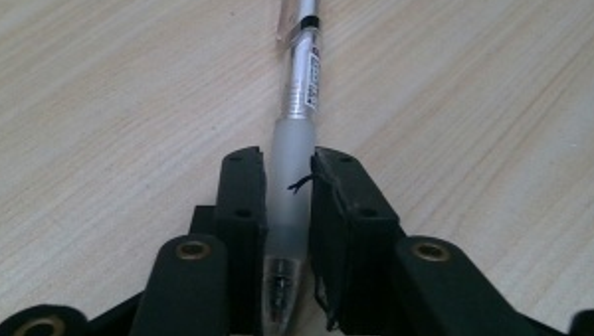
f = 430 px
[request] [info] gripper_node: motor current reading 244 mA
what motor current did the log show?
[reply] 244 mA
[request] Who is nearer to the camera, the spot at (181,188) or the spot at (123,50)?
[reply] The spot at (181,188)
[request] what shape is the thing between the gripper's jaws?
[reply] it's long and thin, like a narrow cylinder that tapers toward the near end.
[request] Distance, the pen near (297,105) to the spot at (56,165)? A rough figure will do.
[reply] Roughly 3 inches
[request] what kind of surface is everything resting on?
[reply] it's a light surface with a wood grain pattern.
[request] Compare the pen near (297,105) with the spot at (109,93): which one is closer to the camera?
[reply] The pen near (297,105)
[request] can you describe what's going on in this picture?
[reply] a black two-jaw gripper is positioned around a clear and frosted pen or mechanical pencil, with one jaw on each side. the pen points toward the camera, and the pale wood-grain surface around it is otherwise empty.
